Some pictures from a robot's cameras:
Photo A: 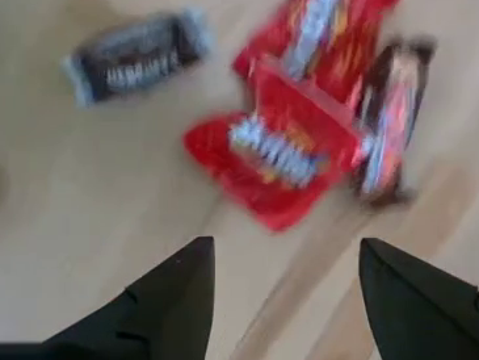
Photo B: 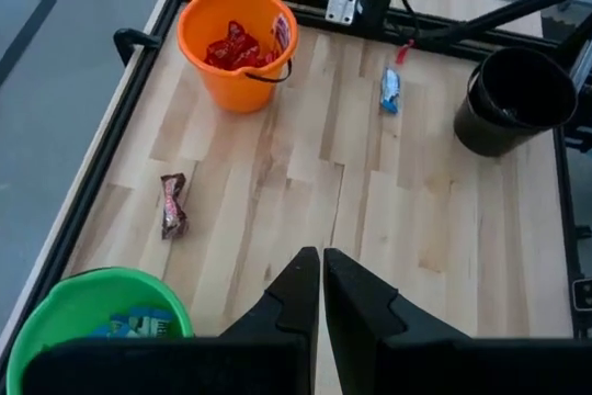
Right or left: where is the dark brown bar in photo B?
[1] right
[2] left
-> 2
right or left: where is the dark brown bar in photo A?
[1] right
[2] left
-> 2
